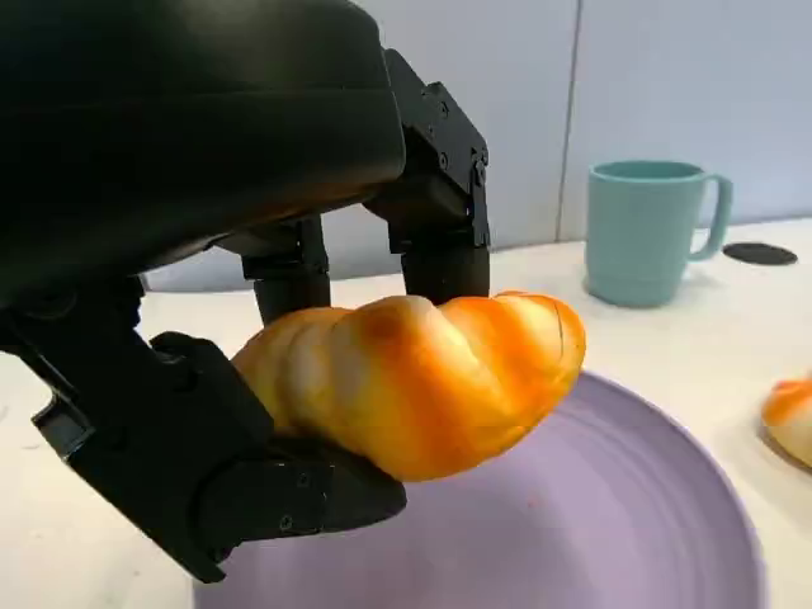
### How wide does the mug measure, in mm?
82

### please estimate depth for the mug
(in mm)
279

